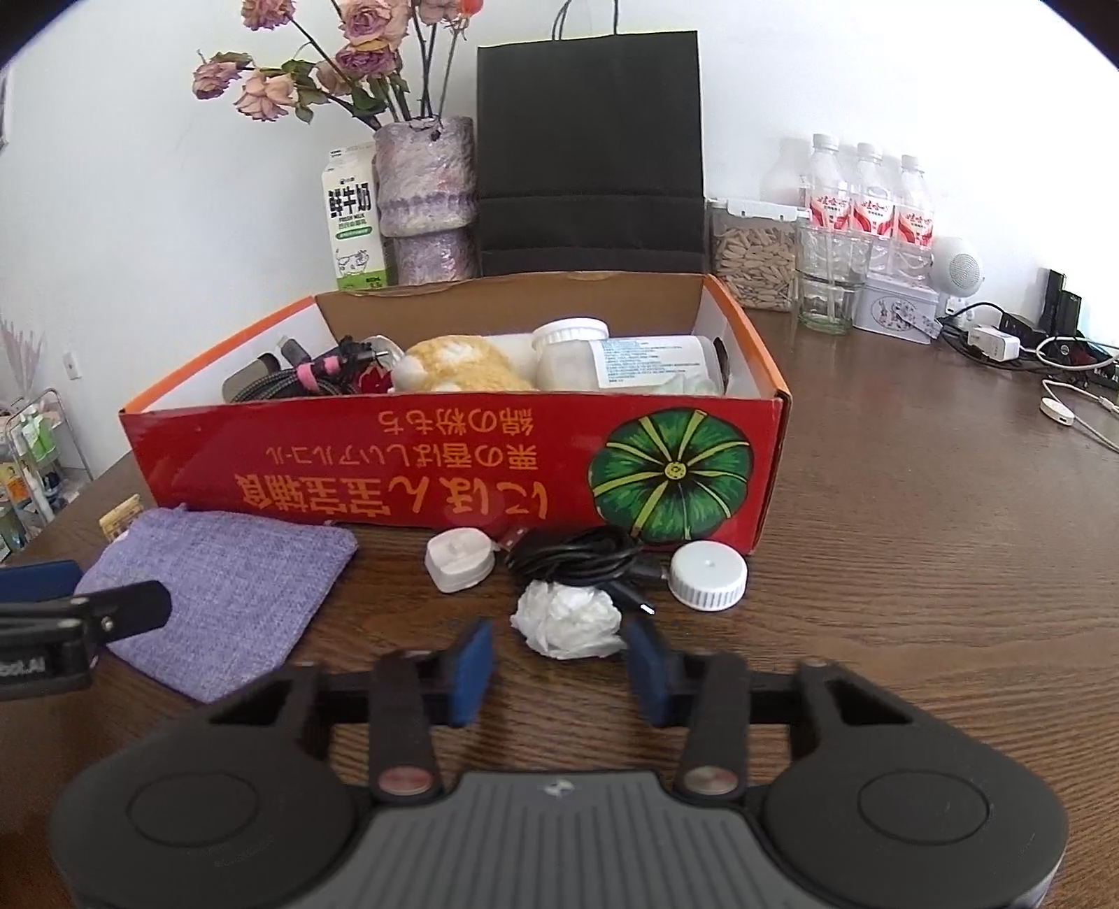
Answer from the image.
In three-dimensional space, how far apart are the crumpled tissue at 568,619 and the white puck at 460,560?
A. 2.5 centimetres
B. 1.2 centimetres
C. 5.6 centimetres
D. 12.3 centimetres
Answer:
C
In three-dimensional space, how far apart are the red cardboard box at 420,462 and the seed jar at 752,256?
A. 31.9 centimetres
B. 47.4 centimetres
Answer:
B
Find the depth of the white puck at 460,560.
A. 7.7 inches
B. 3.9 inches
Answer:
A
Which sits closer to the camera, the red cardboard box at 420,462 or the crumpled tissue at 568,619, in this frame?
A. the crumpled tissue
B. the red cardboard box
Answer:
A
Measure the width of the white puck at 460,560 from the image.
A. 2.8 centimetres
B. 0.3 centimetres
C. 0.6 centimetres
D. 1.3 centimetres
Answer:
A
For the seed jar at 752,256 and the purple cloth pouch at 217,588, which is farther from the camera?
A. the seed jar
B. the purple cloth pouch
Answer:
A
